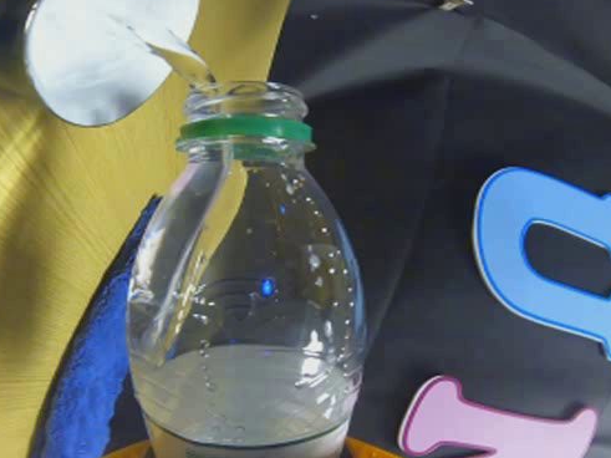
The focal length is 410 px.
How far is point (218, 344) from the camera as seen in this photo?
87 mm

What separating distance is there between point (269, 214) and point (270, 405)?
0.051 meters

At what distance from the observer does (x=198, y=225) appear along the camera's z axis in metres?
0.093

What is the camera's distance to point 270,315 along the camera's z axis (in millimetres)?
90

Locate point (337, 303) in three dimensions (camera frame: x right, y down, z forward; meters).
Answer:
(0.008, 0.020, 0.098)

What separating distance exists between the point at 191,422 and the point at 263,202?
0.064 m

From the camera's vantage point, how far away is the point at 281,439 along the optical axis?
0.295 ft

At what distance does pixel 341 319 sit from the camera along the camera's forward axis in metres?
0.098

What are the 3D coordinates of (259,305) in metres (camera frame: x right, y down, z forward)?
(-0.010, 0.019, 0.089)

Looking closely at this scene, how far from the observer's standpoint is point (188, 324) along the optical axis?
0.288 ft

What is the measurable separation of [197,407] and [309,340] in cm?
3.3

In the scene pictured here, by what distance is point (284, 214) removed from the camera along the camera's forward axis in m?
0.097

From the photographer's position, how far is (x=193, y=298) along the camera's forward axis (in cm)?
8.9

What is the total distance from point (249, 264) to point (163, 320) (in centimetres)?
2.5

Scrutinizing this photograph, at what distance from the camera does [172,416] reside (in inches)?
3.50

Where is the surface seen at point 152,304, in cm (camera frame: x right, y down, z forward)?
(-3.6, 1.9, 9.1)

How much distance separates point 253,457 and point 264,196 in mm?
75
